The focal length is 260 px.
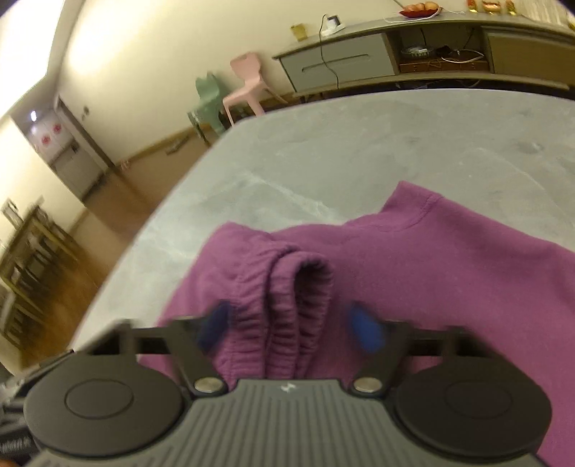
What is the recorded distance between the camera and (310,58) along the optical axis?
1.151 m

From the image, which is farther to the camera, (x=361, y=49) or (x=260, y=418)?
(x=361, y=49)

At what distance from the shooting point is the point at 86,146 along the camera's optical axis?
3.600 meters

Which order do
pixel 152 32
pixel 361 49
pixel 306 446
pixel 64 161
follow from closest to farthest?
pixel 306 446
pixel 361 49
pixel 152 32
pixel 64 161

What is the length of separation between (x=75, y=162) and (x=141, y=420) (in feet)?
17.281

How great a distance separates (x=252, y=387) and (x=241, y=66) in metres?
2.165

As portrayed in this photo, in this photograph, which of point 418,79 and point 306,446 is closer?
point 306,446

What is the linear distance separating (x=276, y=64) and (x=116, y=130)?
9.383 feet

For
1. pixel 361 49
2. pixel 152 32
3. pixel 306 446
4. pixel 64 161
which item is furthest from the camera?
pixel 64 161

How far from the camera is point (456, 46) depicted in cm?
80.3

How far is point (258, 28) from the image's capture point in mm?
1395

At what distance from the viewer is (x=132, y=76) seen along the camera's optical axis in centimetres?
213.7

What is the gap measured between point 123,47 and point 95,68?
799 millimetres

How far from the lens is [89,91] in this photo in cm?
254.5

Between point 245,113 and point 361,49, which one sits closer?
point 361,49

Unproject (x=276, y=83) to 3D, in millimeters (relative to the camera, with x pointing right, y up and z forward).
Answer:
(-80, 1197, 1759)

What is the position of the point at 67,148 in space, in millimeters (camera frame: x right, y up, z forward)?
(-3835, 1660, 3296)

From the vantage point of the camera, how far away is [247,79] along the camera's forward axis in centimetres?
176.4

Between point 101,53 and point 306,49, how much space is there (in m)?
2.638

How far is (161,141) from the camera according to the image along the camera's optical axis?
291.3cm

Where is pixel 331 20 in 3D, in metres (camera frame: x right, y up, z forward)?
(0.229, 1.158, 1.020)

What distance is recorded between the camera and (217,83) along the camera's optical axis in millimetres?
1940

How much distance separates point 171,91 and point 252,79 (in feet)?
3.389
